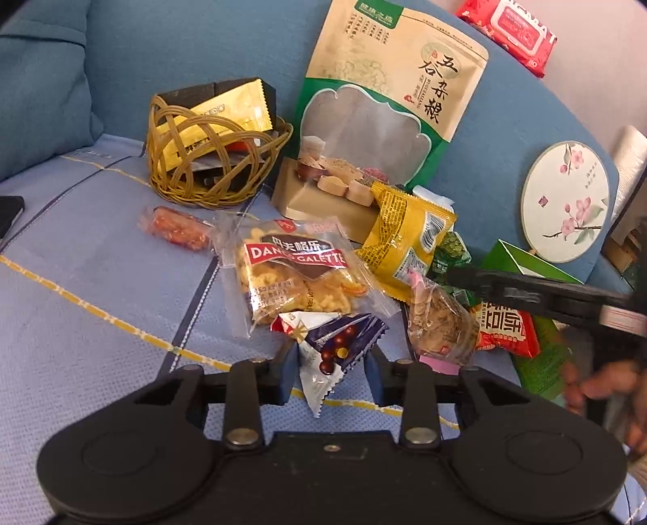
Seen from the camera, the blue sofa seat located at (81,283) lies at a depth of 13.1 cm.
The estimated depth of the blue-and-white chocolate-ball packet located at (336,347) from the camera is 13.4 cm.
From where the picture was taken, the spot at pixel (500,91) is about 30.9 cm away.
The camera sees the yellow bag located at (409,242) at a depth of 25.1 cm.
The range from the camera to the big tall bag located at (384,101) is 25.0 cm.
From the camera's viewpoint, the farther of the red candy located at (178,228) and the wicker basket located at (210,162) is the wicker basket.
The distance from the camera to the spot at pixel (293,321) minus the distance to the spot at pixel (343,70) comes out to -10.0 cm.
